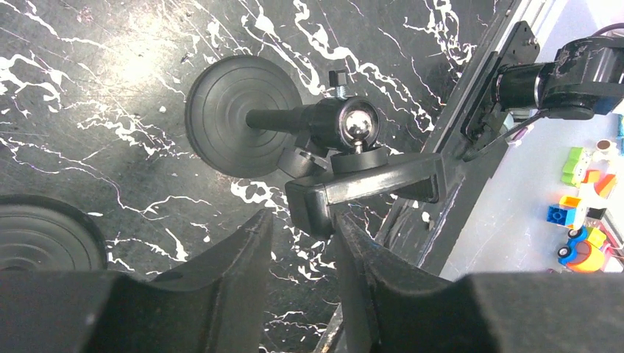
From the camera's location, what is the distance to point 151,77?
261mm

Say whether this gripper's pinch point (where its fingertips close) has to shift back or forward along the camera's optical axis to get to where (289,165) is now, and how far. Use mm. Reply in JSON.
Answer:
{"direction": "forward", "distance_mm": 23}

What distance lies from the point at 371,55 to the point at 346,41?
0.04 meters

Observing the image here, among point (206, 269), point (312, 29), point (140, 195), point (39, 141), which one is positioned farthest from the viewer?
point (312, 29)

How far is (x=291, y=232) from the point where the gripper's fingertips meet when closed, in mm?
207

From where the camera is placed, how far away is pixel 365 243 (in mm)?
102

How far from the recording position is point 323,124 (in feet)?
0.49

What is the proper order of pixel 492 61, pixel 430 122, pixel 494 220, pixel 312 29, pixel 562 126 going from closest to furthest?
pixel 312 29
pixel 430 122
pixel 492 61
pixel 494 220
pixel 562 126

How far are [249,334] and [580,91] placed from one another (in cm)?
44.3

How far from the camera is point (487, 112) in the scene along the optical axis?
46.6 centimetres

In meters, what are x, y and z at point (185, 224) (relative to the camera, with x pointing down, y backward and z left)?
(0.042, -0.296, 0.112)

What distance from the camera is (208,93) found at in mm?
270

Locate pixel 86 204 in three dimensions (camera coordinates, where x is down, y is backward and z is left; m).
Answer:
(0.020, -0.256, 0.178)

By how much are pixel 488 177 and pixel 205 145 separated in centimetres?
44.5

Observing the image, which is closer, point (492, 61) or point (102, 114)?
point (102, 114)

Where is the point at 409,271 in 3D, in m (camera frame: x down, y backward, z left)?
(0.023, -0.079, -0.026)

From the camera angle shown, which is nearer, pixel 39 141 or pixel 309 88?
pixel 39 141

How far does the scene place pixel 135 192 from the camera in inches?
10.67

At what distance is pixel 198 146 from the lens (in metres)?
0.28

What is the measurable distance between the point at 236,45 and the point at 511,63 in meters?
0.41

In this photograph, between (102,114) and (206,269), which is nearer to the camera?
(206,269)

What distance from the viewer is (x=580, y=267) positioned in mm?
647

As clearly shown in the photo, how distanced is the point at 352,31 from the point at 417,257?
0.32m

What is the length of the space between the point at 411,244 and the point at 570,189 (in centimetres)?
44.3

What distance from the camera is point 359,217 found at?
1.293 feet

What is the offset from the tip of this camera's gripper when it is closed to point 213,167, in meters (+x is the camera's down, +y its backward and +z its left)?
(-0.029, -0.140, 0.082)

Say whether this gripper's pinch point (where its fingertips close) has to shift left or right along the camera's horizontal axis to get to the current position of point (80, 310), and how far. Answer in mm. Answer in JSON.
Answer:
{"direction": "left", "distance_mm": 20}
